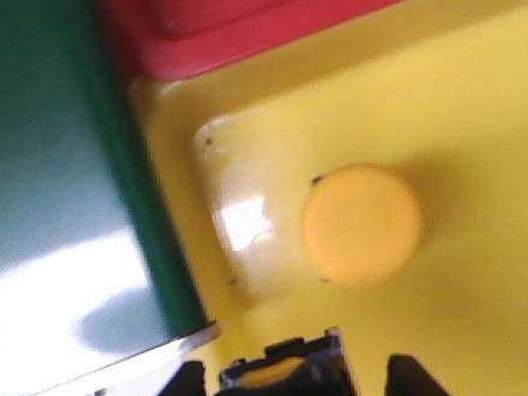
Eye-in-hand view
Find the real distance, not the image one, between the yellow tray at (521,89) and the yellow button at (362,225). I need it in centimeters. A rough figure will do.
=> 12 centimeters
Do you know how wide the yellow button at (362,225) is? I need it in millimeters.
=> 37 millimeters
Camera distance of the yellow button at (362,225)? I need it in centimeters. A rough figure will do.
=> 19 centimeters
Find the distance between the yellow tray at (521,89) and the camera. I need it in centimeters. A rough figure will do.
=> 26 centimeters
